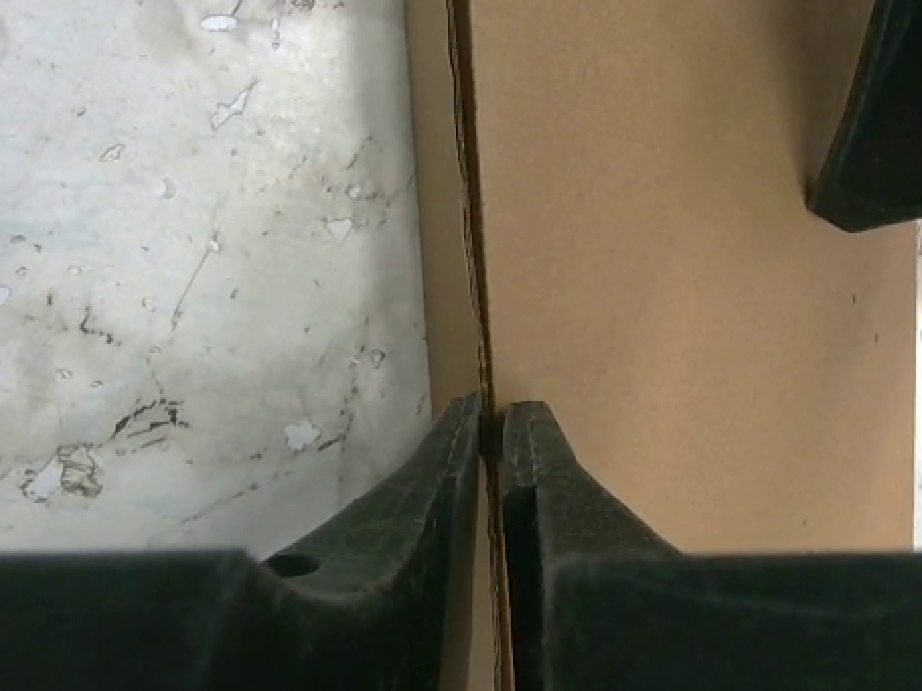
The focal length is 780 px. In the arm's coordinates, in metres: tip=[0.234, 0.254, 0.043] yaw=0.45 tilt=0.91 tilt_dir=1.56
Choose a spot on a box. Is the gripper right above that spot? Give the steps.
Box: pixel (634, 36)
Going straight down, the gripper lands at: (430, 387)
Gap right in the image ≈ 0.031 m
Gap up in the image ≈ 0.073 m
Image right, in the arm's axes = (cos(yaw), sin(yaw)) = (cos(0.45), sin(0.45)) = (0.900, 0.435)
Image up, in the arm's axes = (-sin(yaw), cos(yaw)) = (-0.435, 0.900)
Move = gap right × image right + gap up × image up = 0.031 × (0.900, 0.435) + 0.073 × (-0.435, 0.900) = (-0.004, 0.079) m
New position = tip + move = (0.234, 0.254) + (-0.004, 0.079) = (0.230, 0.333) m
Distance to move = √((-0.004)² + 0.079²) = 0.079 m
Lined up (within 0.02 m)? 0.079 ≥ 0.02, so no
